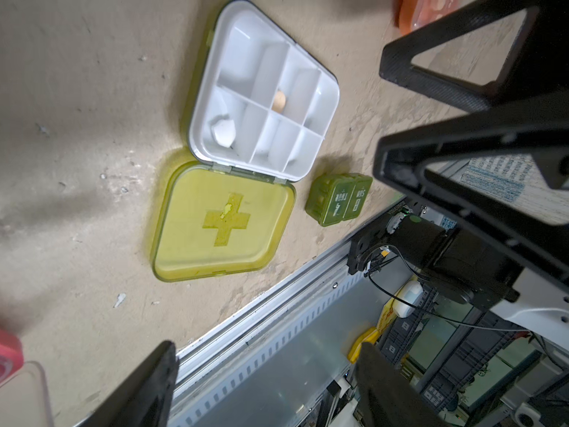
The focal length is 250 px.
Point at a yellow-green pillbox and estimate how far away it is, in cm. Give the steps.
Pixel: (256, 114)
Endpoints: (210, 276), (282, 30)
Apparent size = sqrt((282 - 210)^2 + (276 - 30)^2) = 256 px
Real size ≈ 14.0 cm
Distance = focal length * real size / apparent size = 250 * 14.0 / 256 = 13.7 cm
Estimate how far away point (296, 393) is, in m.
0.467
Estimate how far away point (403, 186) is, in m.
0.091
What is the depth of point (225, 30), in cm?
11.0
